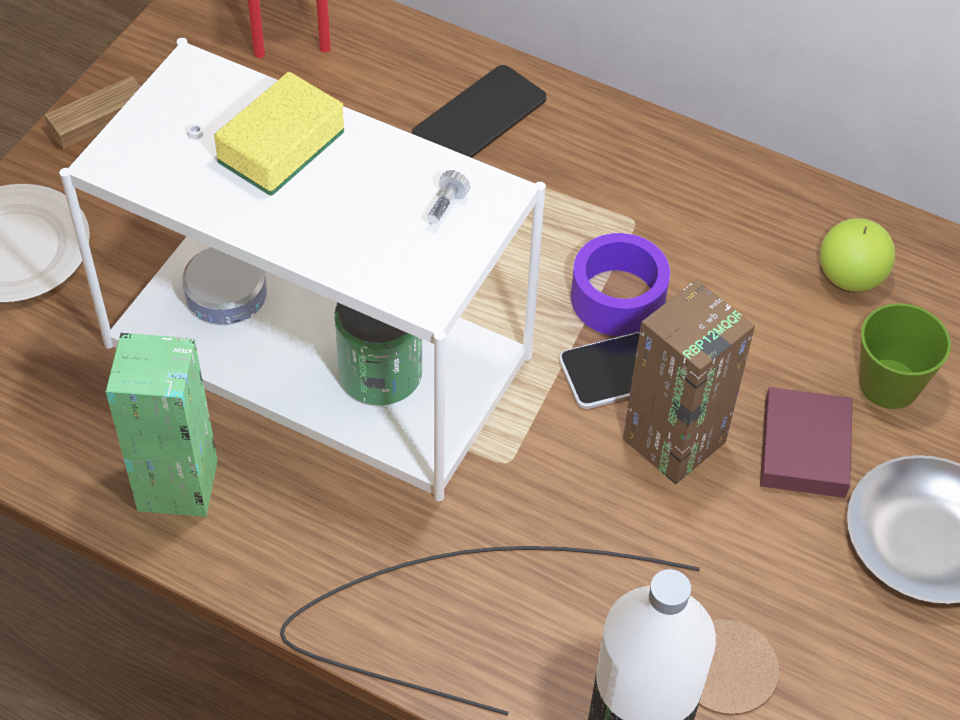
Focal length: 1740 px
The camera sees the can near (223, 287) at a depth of 1.79 meters.
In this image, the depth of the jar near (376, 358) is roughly 1.68 meters.
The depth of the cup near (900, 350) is 1.80 meters.
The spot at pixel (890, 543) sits 1.68 meters from the camera.
